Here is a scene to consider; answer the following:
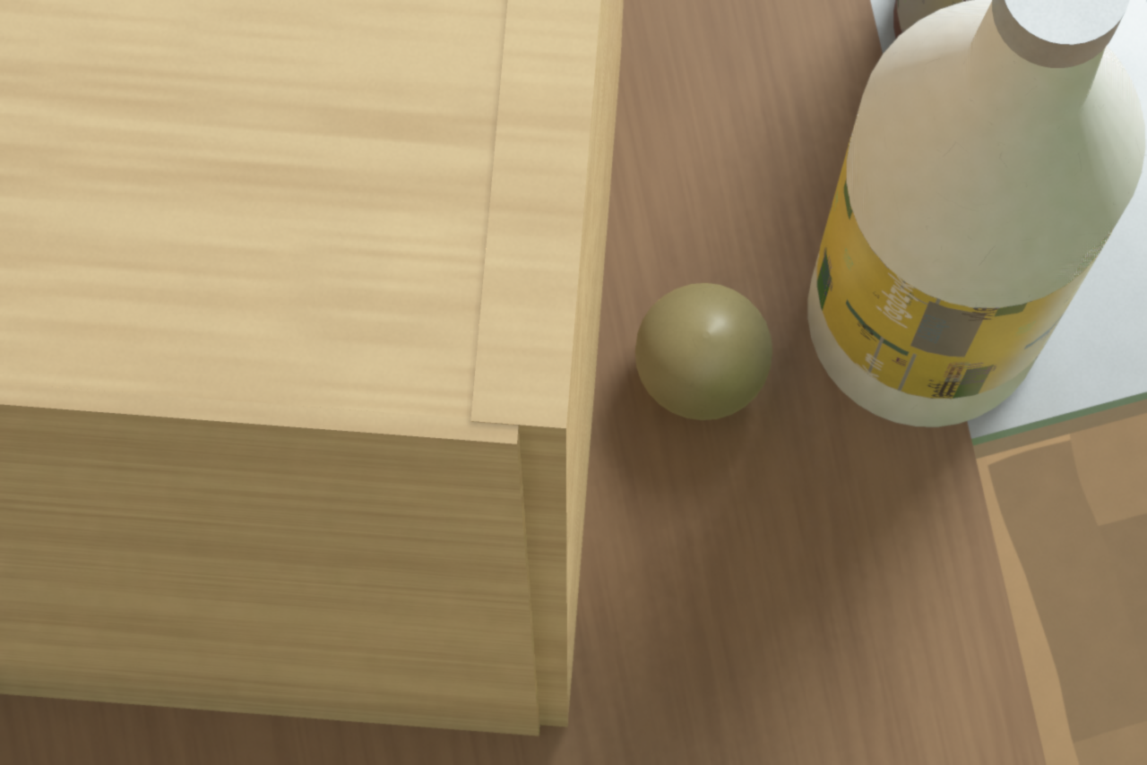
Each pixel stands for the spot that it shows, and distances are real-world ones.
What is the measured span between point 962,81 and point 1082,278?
0.112 metres

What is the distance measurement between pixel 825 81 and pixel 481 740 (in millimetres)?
241

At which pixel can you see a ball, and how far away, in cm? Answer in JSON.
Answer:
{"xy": [703, 351], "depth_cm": 99.1}

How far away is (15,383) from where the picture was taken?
23.27 inches

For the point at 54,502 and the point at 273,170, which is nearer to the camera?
the point at 273,170

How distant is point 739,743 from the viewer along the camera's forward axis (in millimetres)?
1006

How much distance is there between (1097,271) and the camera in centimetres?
104.2

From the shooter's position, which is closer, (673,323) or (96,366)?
(96,366)

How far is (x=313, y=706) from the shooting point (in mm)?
979

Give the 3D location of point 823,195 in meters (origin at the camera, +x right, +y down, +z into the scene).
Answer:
(0.080, -0.060, 1.047)

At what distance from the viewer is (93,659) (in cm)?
91.6

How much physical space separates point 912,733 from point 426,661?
0.204 m

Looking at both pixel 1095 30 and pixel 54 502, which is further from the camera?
pixel 1095 30

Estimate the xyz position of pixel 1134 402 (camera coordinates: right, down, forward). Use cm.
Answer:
(17.8, 0.6, 103.4)

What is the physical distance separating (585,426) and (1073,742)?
2.635 feet

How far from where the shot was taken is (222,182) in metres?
0.600

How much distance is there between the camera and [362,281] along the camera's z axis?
0.596m

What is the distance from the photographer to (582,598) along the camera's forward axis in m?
1.017
